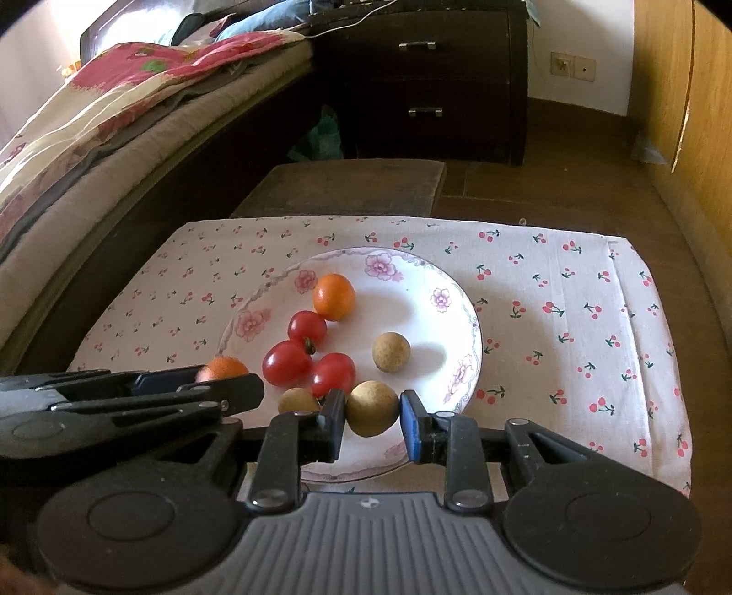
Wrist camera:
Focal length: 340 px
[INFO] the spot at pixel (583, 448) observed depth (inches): 2.6
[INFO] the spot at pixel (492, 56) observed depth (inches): 24.4
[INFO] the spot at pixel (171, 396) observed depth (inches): 4.2
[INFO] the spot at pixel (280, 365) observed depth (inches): 8.8
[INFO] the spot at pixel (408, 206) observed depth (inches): 14.8
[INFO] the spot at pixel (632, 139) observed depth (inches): 33.0
